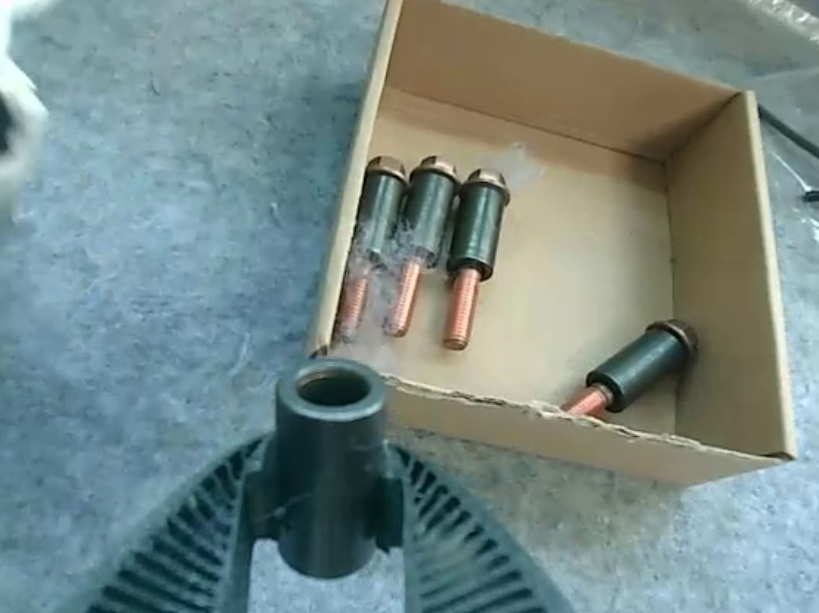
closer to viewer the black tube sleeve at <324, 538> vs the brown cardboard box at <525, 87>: the black tube sleeve
